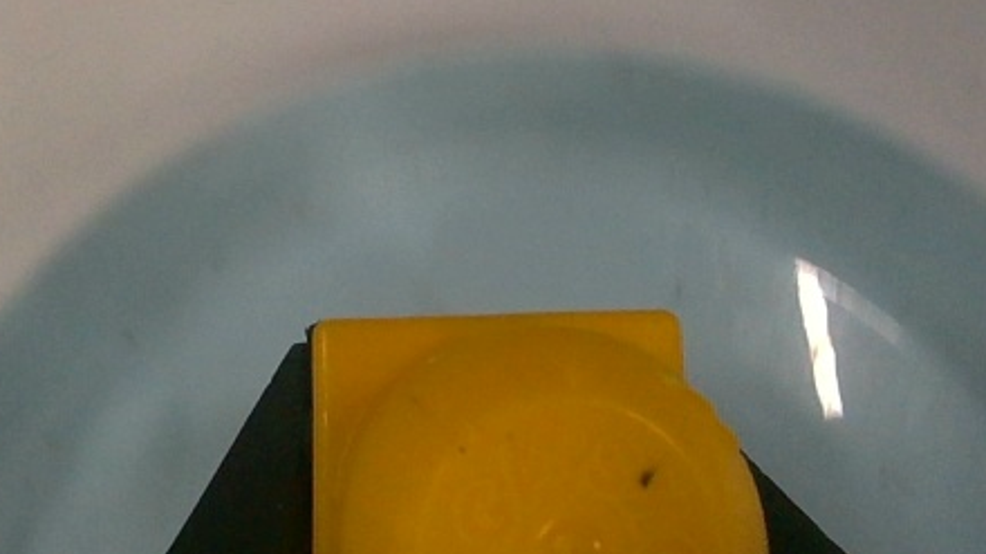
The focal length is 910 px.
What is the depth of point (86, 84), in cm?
16.0
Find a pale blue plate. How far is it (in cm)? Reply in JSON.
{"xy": [881, 326], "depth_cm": 13.7}
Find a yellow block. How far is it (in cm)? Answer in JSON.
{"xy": [543, 516], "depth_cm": 6.3}
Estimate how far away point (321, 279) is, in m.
0.141
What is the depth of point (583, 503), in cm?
6.3
